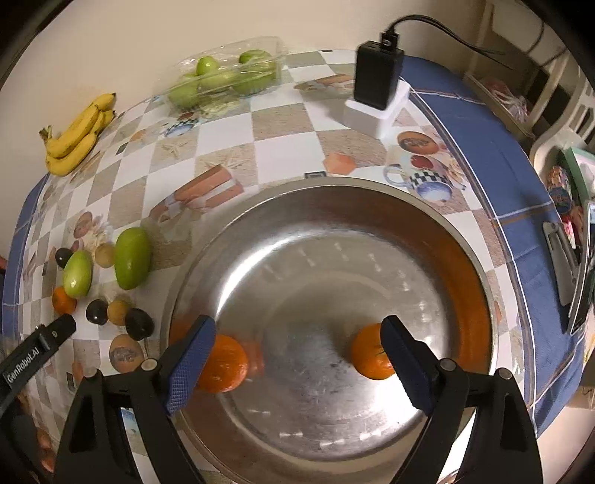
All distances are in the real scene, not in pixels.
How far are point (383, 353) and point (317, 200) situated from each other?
110mm

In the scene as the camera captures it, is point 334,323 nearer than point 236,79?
Yes

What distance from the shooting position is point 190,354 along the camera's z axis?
78mm

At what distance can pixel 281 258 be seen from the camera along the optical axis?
0.168m

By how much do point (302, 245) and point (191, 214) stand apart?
10.8 centimetres

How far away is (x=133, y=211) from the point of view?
201mm

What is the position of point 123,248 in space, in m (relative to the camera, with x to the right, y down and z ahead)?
(-0.144, -0.006, 0.150)

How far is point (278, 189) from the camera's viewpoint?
154mm

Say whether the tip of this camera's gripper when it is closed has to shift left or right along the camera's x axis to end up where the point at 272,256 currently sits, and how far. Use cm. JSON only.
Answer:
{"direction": "left", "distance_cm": 1.9}

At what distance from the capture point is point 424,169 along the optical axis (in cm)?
19.0

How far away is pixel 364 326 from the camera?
0.150m

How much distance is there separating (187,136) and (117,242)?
0.516ft

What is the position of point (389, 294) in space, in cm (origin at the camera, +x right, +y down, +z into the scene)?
(6.8, 2.8, 15.5)

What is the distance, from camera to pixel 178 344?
79 mm

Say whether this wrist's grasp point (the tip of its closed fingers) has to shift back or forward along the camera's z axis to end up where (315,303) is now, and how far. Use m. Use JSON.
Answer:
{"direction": "forward", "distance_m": 0.028}

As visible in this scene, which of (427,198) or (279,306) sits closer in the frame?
(279,306)

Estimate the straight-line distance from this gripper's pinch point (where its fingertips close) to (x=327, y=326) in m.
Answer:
0.033

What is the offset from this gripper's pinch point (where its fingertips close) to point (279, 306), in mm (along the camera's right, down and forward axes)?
(-13, -1, 29)

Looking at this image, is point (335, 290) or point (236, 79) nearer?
point (335, 290)

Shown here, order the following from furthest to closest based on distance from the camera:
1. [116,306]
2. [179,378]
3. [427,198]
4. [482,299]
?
[427,198]
[116,306]
[482,299]
[179,378]

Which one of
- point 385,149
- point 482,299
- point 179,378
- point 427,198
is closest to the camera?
point 179,378

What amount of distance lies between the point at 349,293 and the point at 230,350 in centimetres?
8.9

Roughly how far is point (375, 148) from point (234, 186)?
0.143 metres

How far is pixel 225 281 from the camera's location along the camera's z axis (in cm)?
16.0

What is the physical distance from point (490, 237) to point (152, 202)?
1.131 ft

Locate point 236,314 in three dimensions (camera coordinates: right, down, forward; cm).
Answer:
(-4.3, 4.2, 15.8)

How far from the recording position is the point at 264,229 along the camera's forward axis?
0.162 metres
